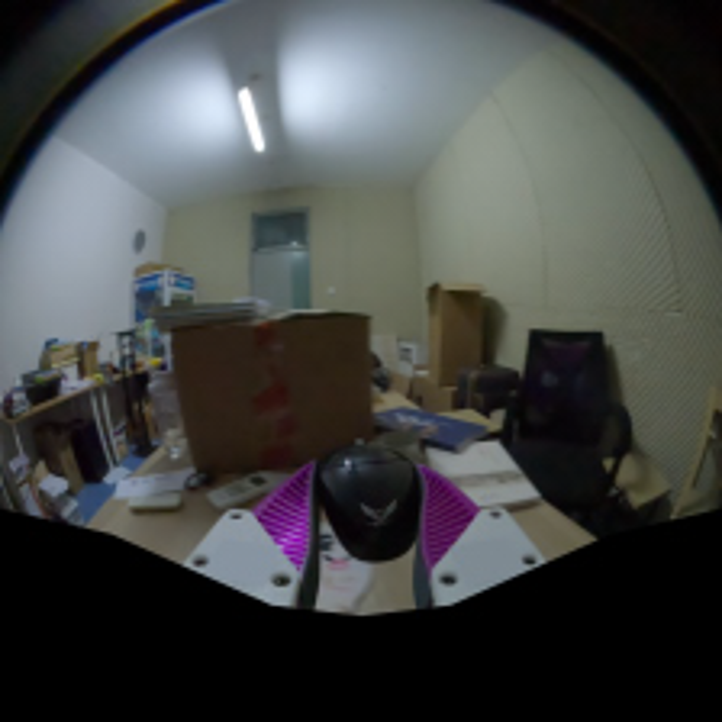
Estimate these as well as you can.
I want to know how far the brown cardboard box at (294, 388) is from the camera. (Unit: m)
Roughly 0.552 m.
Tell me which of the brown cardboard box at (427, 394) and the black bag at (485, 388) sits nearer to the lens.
The black bag.
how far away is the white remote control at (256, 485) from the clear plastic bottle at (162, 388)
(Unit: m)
Roughly 0.342 m.
